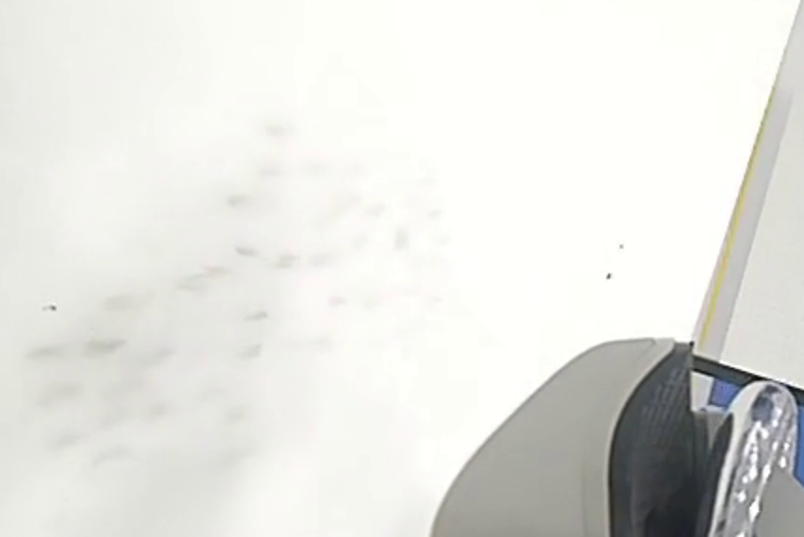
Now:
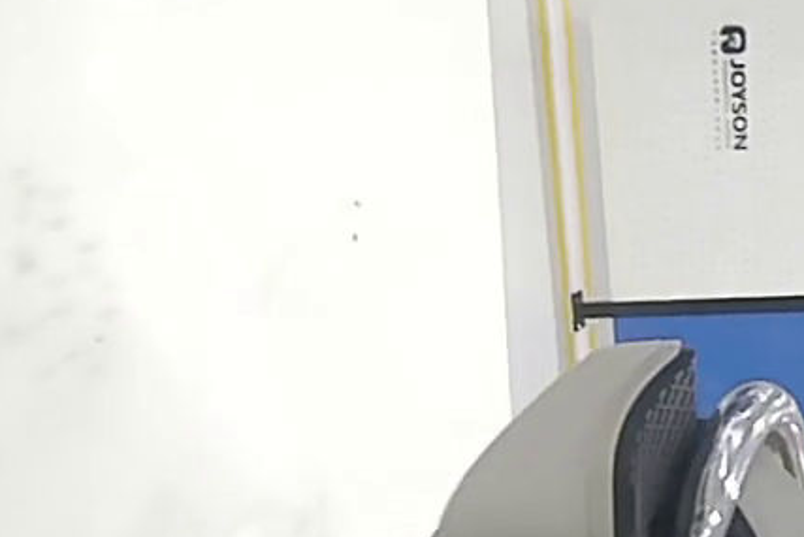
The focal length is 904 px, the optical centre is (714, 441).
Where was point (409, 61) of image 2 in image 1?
[700, 128]
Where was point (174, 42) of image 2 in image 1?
[558, 71]
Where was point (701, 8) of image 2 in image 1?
out of view
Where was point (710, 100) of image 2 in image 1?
out of view
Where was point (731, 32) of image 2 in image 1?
out of view
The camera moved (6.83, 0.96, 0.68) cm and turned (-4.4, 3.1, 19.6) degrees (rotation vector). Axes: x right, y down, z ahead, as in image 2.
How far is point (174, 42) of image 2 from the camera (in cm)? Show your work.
In image 1: (558, 71)
Lens distortion: too large to triangulate
Depth ≈ 30.7 cm
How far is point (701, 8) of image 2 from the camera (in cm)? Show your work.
In image 1: out of view, so can't triangulate
Depth ≈ 285.3 cm
